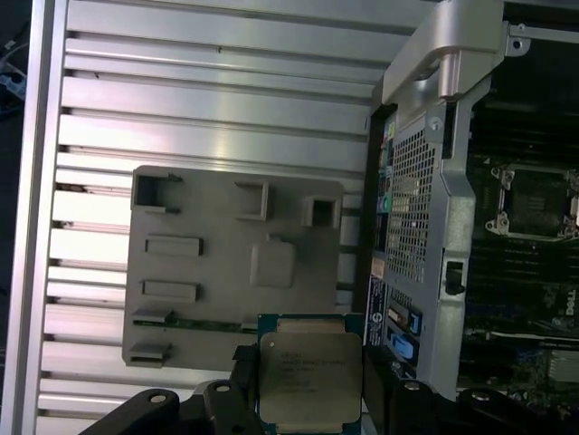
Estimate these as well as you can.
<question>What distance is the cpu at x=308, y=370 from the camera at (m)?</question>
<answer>It's about 0.144 m away.</answer>
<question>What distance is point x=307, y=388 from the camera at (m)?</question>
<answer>It's about 0.144 m away.</answer>
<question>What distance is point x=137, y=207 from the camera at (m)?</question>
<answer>It's about 0.330 m away.</answer>
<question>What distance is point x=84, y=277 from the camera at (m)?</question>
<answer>It's about 0.374 m away.</answer>
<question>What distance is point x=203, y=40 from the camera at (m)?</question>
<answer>It's about 0.374 m away.</answer>
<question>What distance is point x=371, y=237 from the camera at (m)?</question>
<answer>It's about 0.365 m away.</answer>
